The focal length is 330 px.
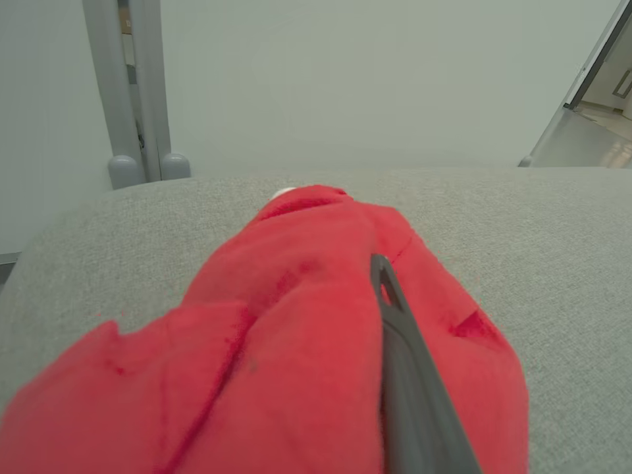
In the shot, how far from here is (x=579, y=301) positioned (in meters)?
0.228

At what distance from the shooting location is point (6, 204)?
48.9cm

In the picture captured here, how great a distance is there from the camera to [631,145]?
2442 millimetres

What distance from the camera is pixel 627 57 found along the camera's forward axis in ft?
9.122

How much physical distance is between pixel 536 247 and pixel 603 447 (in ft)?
0.563

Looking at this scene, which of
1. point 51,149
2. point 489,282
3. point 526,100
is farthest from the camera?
point 526,100

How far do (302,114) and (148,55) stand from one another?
0.234 m

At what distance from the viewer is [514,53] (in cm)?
64.0

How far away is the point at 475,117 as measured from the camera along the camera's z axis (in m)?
0.719

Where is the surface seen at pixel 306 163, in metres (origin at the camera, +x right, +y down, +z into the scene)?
(-0.017, -0.142, 0.631)

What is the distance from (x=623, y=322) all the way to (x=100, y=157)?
642mm

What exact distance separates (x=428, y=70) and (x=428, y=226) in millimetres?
465

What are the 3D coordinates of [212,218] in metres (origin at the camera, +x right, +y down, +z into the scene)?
(-0.074, -0.013, 0.243)

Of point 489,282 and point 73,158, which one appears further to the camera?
point 73,158

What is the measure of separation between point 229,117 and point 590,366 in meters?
0.537

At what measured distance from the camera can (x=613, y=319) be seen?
21.9 centimetres

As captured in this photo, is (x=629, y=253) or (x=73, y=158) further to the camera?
(x=73, y=158)

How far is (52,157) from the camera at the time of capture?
474 mm

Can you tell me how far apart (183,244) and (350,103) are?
1.530ft

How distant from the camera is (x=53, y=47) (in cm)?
39.8

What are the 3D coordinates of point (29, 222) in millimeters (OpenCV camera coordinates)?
(-428, -21, 519)

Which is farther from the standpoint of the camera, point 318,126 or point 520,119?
point 520,119

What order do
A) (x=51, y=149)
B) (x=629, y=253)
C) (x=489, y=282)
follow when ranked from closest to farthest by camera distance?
(x=489, y=282), (x=629, y=253), (x=51, y=149)
